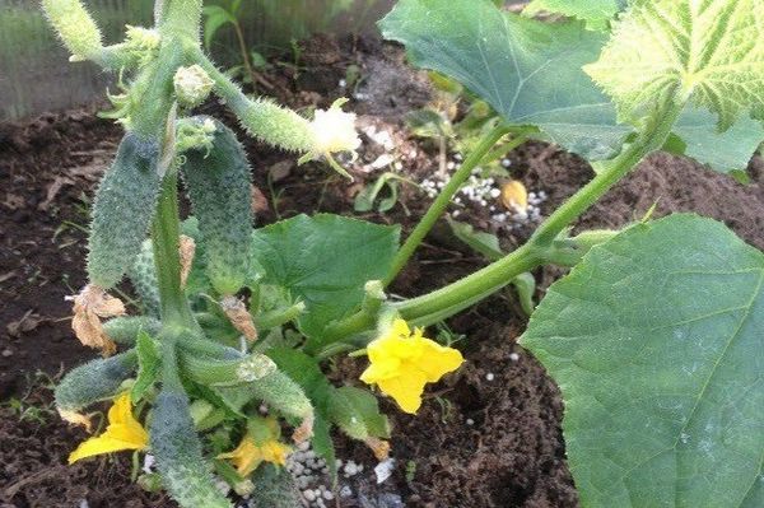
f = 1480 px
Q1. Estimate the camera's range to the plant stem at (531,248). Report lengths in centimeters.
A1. About 68.3 centimeters.

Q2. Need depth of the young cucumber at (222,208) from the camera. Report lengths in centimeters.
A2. The camera is 64.4 centimeters from the young cucumber at (222,208).

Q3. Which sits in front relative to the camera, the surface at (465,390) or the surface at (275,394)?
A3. The surface at (275,394) is closer.

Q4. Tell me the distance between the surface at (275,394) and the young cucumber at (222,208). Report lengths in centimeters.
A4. Somewhere around 8.4 centimeters.

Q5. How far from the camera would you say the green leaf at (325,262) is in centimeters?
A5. Somewhere near 72.7 centimeters.

